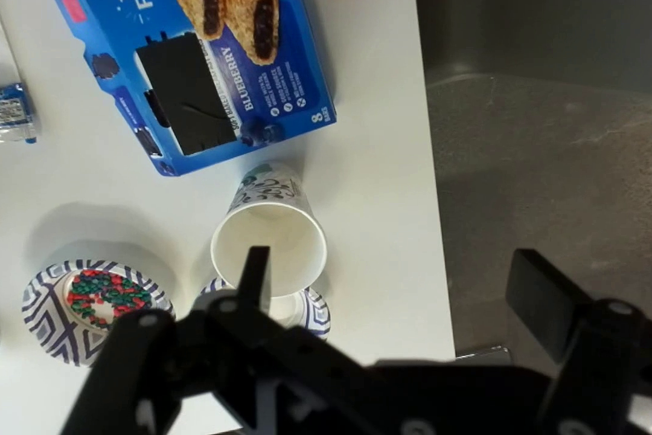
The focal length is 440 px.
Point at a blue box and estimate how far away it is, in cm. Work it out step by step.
Pixel: (238, 97)
Edges: (106, 91), (309, 27)
Apparent span = √((309 − 106)² + (91 − 27)²) = 213 px
Actual span ≈ 16.5 cm
Depth = focal length × actual span / apparent span = 440 × 16.5 / 213 = 34.1 cm
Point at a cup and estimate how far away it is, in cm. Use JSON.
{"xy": [270, 221], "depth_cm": 45.2}
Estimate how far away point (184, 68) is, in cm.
33.6
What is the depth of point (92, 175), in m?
0.419
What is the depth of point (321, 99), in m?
0.356
